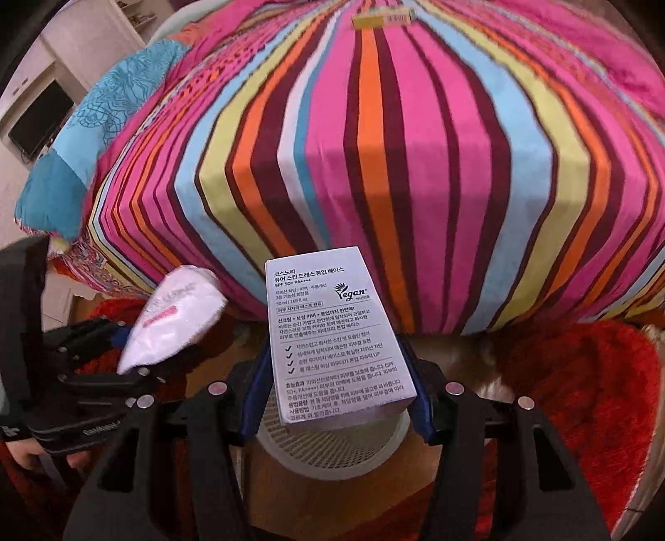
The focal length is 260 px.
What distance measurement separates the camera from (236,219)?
0.653ft

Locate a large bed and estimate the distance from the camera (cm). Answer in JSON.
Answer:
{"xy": [416, 146], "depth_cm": 13.2}

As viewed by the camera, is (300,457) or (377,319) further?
(300,457)

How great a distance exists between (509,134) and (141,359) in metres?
0.260

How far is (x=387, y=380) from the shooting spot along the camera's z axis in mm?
79

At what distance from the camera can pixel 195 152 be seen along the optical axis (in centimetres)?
19.5

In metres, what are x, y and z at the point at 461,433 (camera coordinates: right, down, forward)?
(0.034, 0.043, 0.053)

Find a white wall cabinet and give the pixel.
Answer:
(66, 59)

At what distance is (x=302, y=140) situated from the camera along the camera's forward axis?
15.5cm

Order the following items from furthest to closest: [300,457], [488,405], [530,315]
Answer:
[300,457] → [530,315] → [488,405]

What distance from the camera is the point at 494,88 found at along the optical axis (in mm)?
125

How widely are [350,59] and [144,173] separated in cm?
27.0

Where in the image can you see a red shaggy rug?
[582,395]

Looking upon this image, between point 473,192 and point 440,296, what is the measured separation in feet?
0.423

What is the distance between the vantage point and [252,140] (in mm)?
170

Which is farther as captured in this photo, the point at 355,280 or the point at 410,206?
the point at 410,206

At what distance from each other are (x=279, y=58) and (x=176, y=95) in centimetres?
28.9

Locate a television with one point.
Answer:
[40, 121]

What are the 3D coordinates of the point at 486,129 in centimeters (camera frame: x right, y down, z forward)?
(9.4, -9.1, 12.0)

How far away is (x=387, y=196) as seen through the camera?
154mm

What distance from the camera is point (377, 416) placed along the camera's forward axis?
0.082 meters
